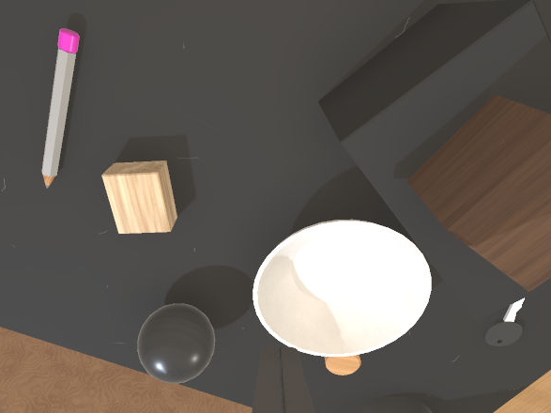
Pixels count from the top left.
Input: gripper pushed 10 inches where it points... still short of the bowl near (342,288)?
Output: No.
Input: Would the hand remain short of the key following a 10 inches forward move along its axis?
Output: No.
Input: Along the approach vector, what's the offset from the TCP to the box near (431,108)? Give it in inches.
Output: 1.9 inches.
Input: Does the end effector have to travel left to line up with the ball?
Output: Yes.
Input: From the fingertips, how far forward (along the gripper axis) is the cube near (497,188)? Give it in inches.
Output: 0.3 inches.
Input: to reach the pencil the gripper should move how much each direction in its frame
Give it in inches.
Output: 4.8 inches left, 2.4 inches up, 4.8 inches forward.
